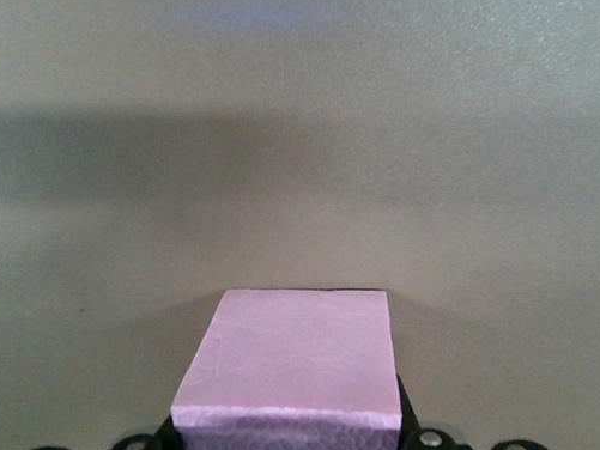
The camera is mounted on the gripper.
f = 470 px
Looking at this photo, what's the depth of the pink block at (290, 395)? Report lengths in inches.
4.6 in
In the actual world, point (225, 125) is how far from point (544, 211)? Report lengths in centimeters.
11.8 cm
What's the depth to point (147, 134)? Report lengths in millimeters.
162 mm
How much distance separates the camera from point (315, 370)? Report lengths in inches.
5.0 in
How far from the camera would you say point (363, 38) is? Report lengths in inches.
5.9 in
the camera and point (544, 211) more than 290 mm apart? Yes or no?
no
